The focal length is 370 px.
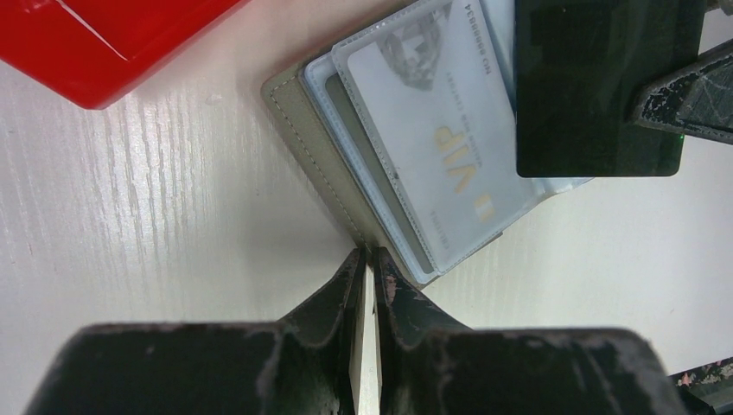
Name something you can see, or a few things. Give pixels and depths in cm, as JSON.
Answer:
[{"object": "dark card", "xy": [596, 86], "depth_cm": 12.7}, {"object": "sleeved pale card", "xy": [432, 148], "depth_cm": 12.9}, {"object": "card holder", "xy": [298, 121], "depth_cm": 12.1}]

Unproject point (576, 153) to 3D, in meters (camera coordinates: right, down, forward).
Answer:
(0.076, -0.021, 0.138)

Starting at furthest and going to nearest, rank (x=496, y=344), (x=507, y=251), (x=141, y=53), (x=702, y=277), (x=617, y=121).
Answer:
1. (x=702, y=277)
2. (x=507, y=251)
3. (x=617, y=121)
4. (x=141, y=53)
5. (x=496, y=344)

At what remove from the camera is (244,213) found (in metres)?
0.127

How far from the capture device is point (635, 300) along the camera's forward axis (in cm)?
20.5

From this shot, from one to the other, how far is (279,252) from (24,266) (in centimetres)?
7.5

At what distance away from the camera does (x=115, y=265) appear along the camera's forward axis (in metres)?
0.120

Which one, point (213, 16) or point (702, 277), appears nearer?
point (213, 16)

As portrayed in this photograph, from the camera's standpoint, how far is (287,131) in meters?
0.124

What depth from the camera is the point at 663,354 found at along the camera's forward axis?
22.8 centimetres

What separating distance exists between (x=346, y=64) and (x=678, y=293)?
234mm

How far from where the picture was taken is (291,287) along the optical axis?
0.459 feet

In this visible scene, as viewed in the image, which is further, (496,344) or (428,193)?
(428,193)

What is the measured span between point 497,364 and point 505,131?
0.124 meters

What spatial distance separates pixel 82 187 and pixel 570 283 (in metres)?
0.205

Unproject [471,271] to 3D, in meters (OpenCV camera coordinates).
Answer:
(0.044, 0.028, 0.165)

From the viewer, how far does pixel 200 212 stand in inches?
4.84

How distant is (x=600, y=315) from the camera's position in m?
0.200
